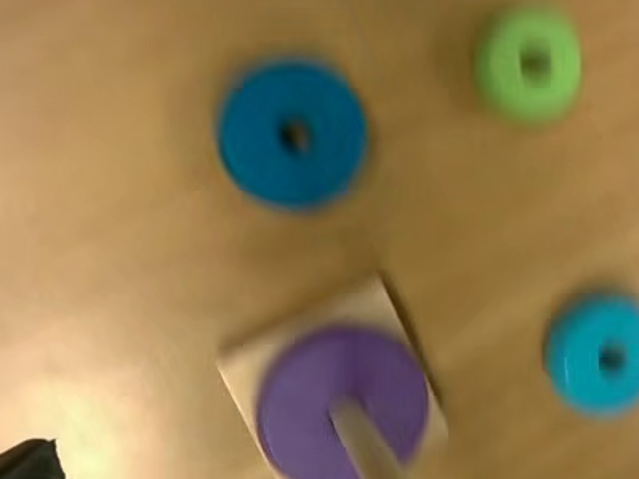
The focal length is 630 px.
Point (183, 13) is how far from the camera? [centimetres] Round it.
29 cm

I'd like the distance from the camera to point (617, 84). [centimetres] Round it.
33 cm

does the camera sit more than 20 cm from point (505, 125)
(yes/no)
yes

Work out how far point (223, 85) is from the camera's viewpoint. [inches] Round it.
11 in

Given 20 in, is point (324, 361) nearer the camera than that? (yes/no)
yes

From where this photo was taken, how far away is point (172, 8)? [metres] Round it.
0.29 m

